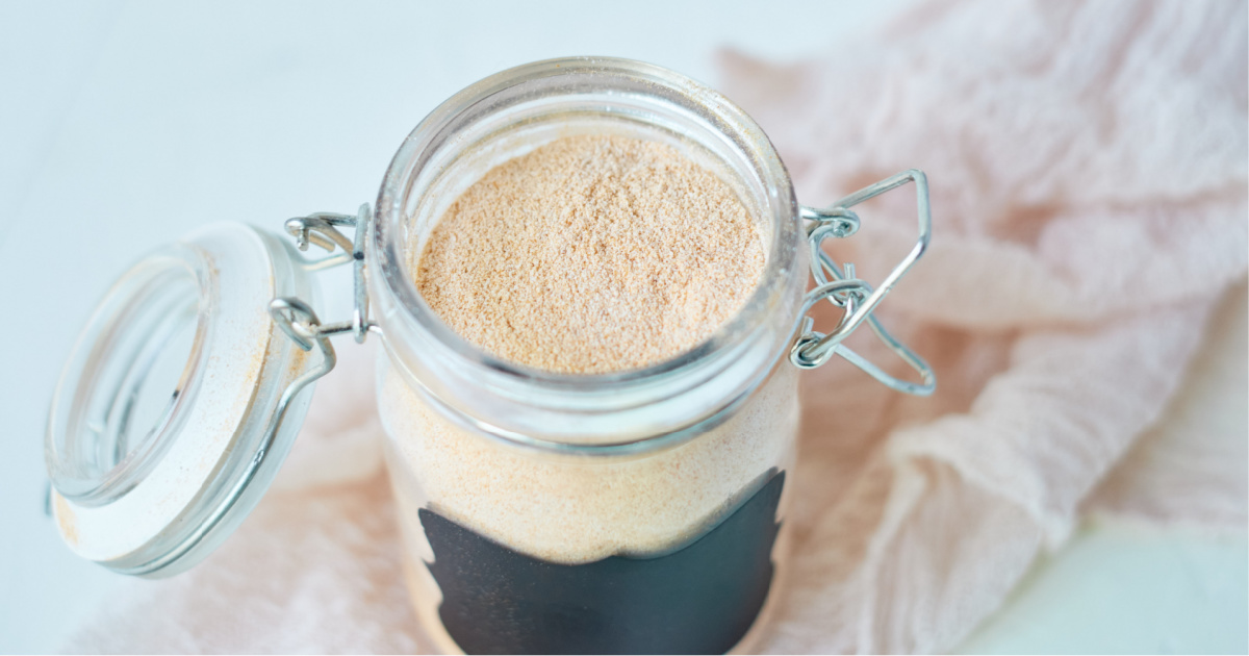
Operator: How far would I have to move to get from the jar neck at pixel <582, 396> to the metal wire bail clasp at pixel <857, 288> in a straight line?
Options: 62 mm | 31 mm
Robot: 62 mm
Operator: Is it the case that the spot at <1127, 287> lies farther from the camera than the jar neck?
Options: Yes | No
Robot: Yes
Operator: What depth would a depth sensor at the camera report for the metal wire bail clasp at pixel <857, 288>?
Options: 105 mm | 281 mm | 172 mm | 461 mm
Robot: 281 mm
